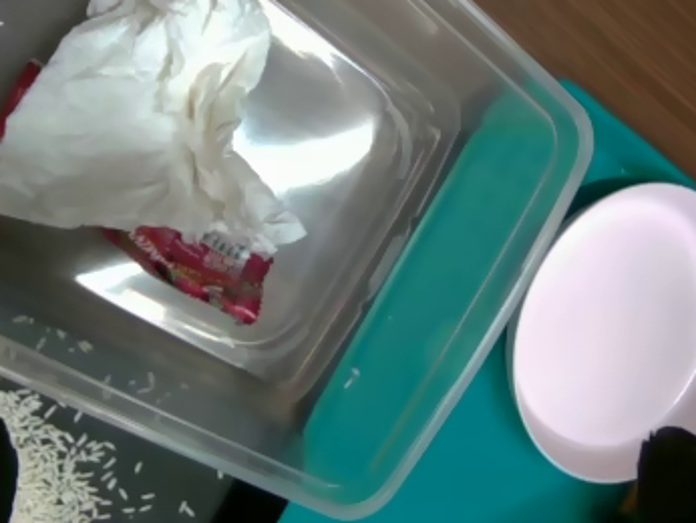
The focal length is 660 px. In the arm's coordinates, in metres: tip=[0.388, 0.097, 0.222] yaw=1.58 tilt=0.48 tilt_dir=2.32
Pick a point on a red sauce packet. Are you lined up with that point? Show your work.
Red sauce packet: pixel (196, 260)
Going straight down, the gripper lands at: (169, 244)
Gap right in the image ≈ 0.011 m
Gap up in the image ≈ -0.007 m
Image right, in the arm's axes = (cos(yaw), sin(yaw)) = (cos(1.58), sin(1.58)) = (-0.009, 1.000)
Image up, in the arm's axes = (-sin(yaw), cos(yaw)) = (-1.000, -0.009)
Move = gap right × image right + gap up × image up = 0.011 × (-0.009, 1.000) + (-0.007) × (-1.000, -0.009) = (0.007, 0.011) m
Goal = tip + move = (0.388, 0.097) + (0.007, 0.011) = (0.395, 0.108) m
Length of the move = √(0.007² + 0.011²) = 0.013 m
Lined up (within 0.02 m)? 0.013 < 0.02, so yes
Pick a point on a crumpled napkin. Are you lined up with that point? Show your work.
Crumpled napkin: pixel (157, 87)
Going straight down, the gripper lands at: (169, 244)
Gap right in the image ≈ -0.002 m
Gap up in the image ≈ 0.063 m
Image right, in the arm's axes = (cos(yaw), sin(yaw)) = (cos(1.58), sin(1.58)) = (-0.009, 1.000)
Image up, in the arm's axes = (-sin(yaw), cos(yaw)) = (-1.000, -0.009)
Move = gap right × image right + gap up × image up = -0.002 × (-0.009, 1.000) + 0.063 × (-1.000, -0.009) = (-0.063, -0.003) m
Goal = tip + move = (0.388, 0.097) + (-0.063, -0.003) = (0.325, 0.094) m
Length of the move = √((-0.063)² + (-0.003)²) = 0.063 m
Lined up (within 0.02 m)? 0.063 ≥ 0.02, so no
